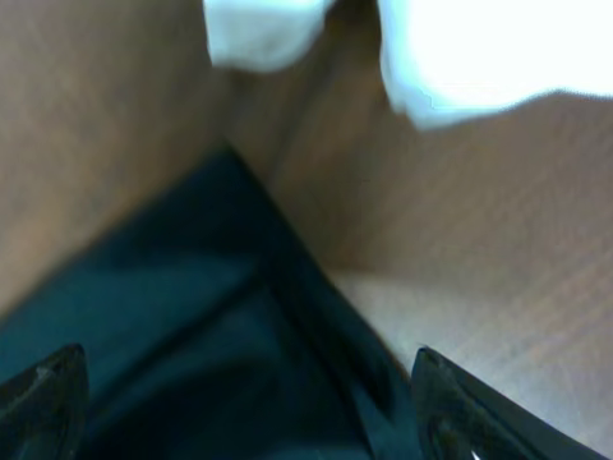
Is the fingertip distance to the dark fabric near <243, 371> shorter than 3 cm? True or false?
False
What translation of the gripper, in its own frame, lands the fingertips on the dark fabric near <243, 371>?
Left by 0.2 cm, down by 3.9 cm, forward by 4.4 cm
